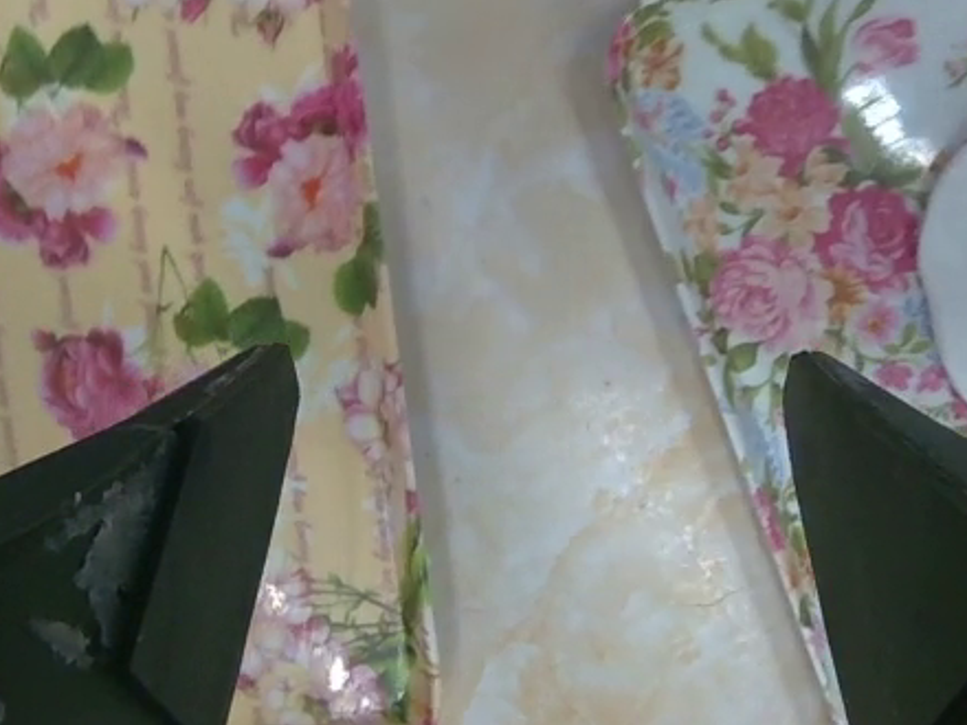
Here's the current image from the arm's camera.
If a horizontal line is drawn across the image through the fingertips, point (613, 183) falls above it.
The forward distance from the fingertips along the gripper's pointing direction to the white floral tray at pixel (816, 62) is 5 inches.
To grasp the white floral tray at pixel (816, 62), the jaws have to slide right.
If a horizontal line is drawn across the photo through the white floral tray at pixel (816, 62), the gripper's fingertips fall below it.
